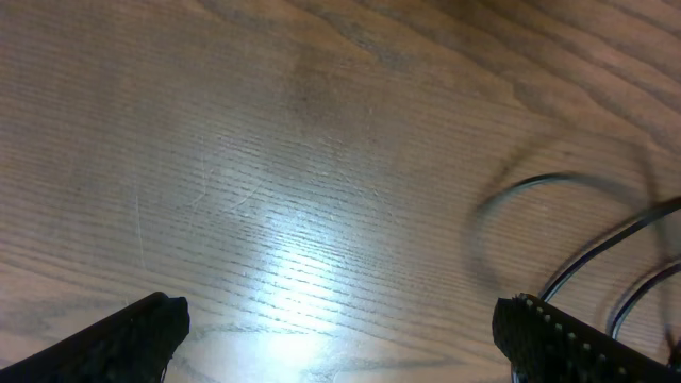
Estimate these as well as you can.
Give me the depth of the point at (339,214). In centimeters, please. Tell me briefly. Close to 21.2 cm.
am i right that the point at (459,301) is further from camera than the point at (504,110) yes
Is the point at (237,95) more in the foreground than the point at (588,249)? yes
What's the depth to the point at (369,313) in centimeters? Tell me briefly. Its depth is about 23.6 cm.
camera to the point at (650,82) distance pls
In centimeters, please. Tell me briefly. Roughly 19.4 cm.
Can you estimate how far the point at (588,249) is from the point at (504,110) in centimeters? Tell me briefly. I'd say 11.5 cm.
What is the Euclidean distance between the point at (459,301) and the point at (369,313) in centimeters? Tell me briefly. ~6.2 cm
